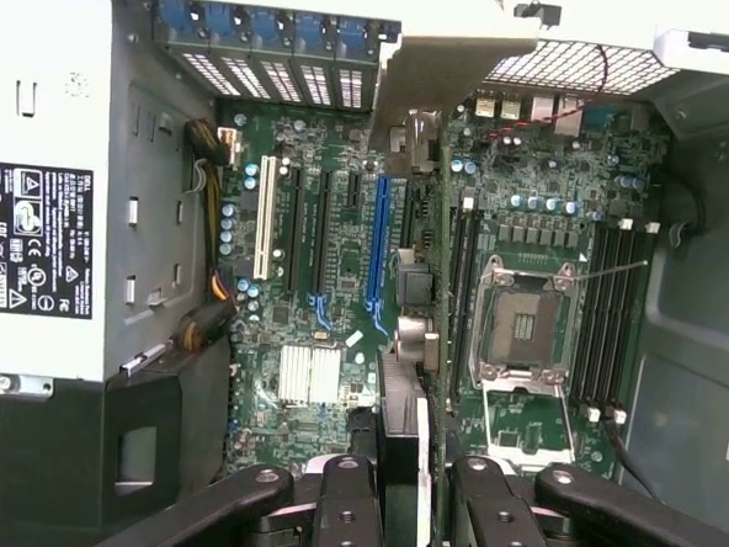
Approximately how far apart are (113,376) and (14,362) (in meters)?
0.041

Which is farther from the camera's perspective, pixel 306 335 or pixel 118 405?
pixel 306 335

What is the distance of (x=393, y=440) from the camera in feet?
0.371

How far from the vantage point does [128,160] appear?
227 millimetres

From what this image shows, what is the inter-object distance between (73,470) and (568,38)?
0.287 meters

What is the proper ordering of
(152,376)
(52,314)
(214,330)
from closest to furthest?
(52,314) < (152,376) < (214,330)

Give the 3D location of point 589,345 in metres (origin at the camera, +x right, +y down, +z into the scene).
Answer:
(0.172, 0.055, 0.364)

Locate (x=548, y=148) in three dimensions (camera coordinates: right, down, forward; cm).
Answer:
(13.4, -9.1, 35.1)

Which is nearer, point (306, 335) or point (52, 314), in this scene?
point (52, 314)

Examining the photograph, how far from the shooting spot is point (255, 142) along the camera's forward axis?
34.8 centimetres

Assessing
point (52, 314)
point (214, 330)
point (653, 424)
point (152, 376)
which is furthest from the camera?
point (653, 424)

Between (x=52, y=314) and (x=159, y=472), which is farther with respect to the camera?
(x=159, y=472)

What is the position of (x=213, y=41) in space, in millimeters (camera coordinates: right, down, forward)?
(-73, -112, 237)

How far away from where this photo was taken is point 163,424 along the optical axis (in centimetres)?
24.4

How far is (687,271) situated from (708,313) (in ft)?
0.119

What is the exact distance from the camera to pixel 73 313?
21.4 centimetres

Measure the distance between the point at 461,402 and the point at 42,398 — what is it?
0.269m

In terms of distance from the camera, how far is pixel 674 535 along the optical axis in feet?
0.258

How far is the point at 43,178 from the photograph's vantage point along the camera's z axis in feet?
0.679

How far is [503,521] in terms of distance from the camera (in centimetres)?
8.2

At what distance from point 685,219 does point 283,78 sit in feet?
0.927

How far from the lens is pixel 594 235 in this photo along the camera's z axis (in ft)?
1.170

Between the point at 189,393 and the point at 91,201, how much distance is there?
0.113 metres
